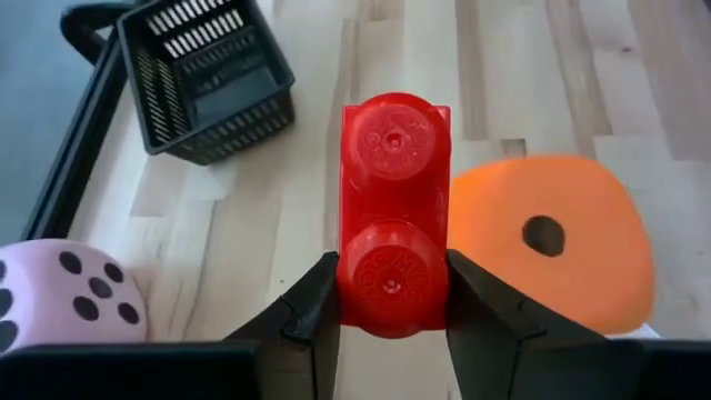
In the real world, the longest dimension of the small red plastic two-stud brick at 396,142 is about 5.7 cm.
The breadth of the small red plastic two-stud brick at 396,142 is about 2.7 cm.
